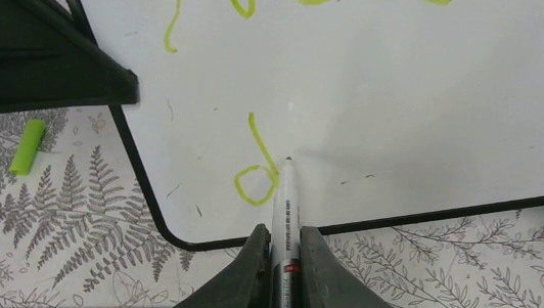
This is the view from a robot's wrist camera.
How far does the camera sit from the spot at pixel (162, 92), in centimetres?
21.4 cm.

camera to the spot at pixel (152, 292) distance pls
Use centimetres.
26.4 cm.

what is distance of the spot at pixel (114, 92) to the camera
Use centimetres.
21.1 cm.

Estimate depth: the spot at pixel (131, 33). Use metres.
0.204 m.

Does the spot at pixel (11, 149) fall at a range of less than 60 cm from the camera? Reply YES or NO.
YES.

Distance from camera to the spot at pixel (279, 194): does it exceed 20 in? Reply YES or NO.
NO.

